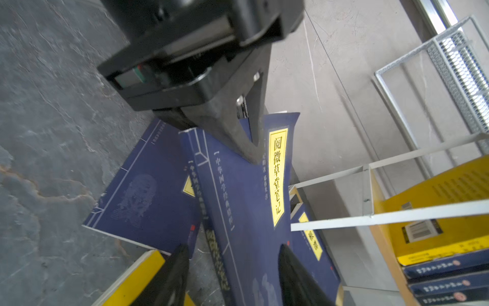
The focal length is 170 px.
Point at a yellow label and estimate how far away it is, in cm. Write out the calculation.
Location: (277, 144)
Edge pixels: (274, 226), (278, 130)
Apparent span = sqrt((278 - 274)^2 + (226 - 130)^2) = 96 px
Real span ≈ 8.2 cm
Depth = focal length * real span / apparent span = 170 * 8.2 / 96 = 14.5 cm
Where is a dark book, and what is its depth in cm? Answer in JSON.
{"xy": [308, 245], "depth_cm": 35.1}
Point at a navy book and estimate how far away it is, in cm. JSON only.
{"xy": [242, 192], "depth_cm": 11.8}
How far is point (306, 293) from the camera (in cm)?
6.0
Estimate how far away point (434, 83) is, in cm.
38.9
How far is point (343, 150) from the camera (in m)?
0.520
